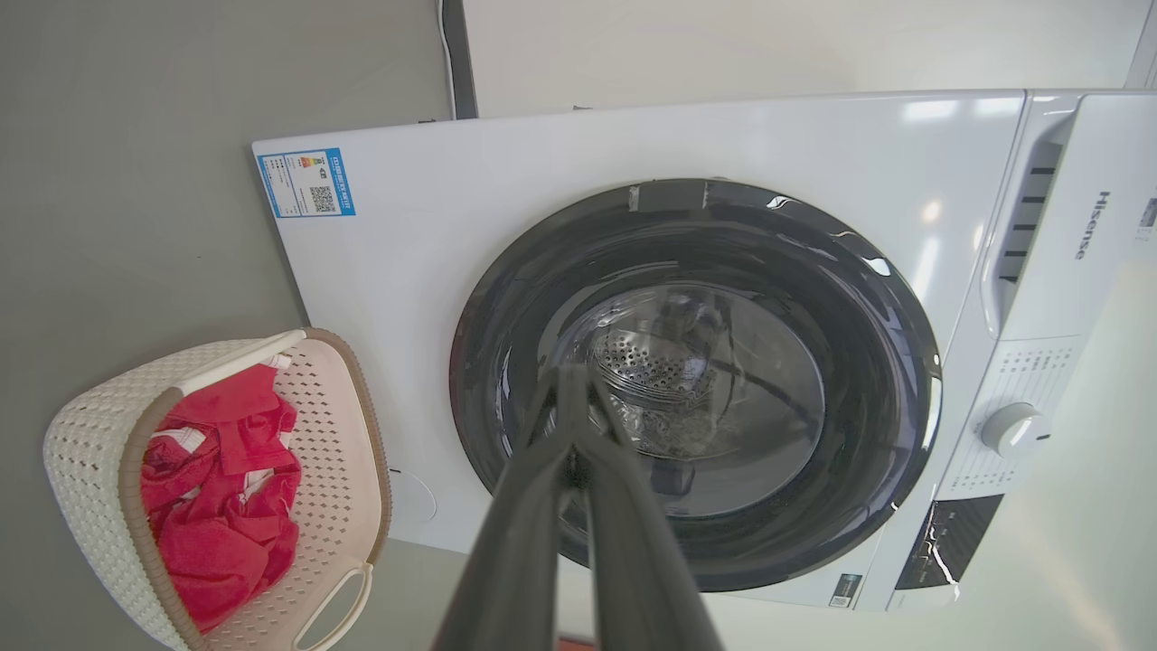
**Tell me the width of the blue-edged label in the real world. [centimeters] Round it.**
6

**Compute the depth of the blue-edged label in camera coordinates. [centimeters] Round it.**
44

